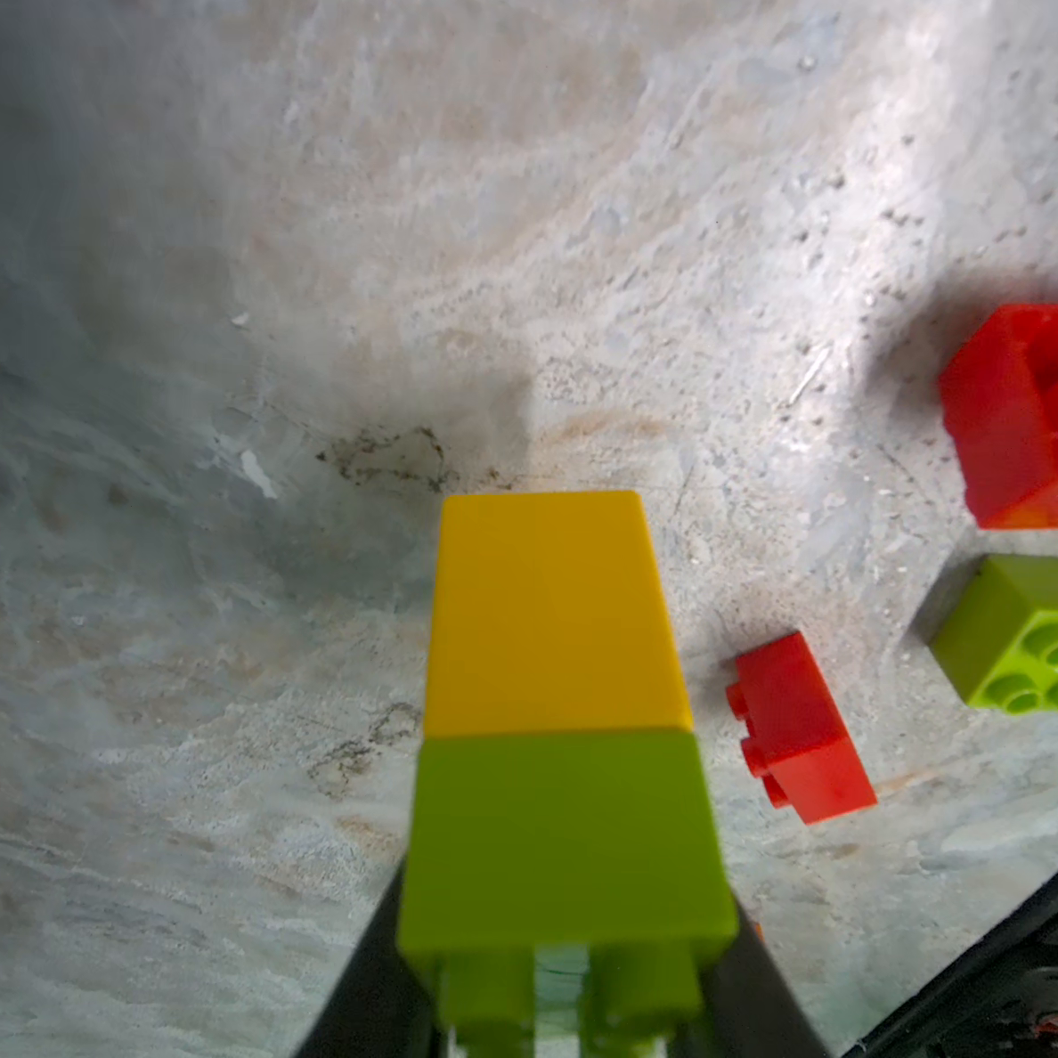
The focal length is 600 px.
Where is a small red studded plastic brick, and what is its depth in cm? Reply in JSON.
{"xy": [798, 748], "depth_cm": 14.0}
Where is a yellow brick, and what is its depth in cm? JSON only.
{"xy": [555, 651], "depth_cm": 7.4}
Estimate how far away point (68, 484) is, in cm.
12.8
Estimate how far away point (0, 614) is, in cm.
15.1
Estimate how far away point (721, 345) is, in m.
0.113
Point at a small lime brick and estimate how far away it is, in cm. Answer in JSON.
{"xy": [1053, 625], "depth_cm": 13.4}
